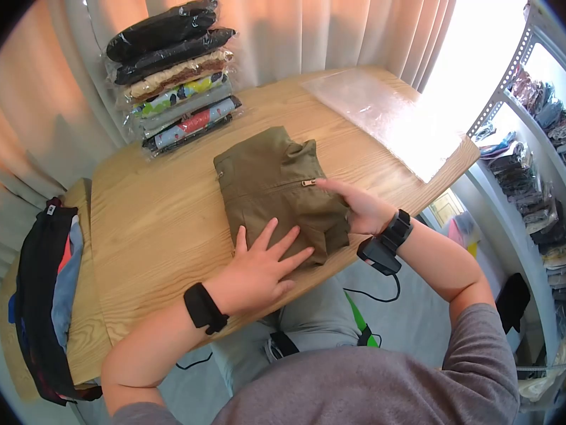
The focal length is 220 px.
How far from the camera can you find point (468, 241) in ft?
3.17

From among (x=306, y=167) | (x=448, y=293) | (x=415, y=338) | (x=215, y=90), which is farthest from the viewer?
(x=415, y=338)

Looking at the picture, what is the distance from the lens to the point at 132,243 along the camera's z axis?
1.213ft

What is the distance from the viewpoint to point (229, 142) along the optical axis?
1.587ft

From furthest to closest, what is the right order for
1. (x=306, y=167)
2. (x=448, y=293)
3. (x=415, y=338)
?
(x=415, y=338)
(x=306, y=167)
(x=448, y=293)

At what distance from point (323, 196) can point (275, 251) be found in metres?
0.12

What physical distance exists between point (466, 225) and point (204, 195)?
1415mm

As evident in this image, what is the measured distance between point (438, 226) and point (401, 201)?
92.7 centimetres

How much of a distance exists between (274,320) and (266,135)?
1.548 ft

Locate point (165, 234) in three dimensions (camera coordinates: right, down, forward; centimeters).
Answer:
(-22.7, 4.1, 37.5)

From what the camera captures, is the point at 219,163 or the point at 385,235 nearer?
the point at 385,235

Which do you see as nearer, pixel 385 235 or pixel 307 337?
pixel 385 235

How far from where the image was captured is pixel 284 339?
1.365 ft

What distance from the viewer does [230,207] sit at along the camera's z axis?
1.208ft

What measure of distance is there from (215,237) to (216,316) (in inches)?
6.90

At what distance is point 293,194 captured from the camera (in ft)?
1.18

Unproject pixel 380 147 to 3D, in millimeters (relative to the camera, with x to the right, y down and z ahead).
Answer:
(245, -166, 491)

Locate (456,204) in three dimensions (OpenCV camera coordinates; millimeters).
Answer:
(1148, -70, 1105)

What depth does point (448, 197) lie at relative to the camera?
3.664 feet

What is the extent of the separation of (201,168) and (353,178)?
0.33 metres

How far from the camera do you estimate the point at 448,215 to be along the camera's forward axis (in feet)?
3.52

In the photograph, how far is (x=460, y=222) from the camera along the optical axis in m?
1.01

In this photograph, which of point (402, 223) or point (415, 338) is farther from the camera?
point (415, 338)
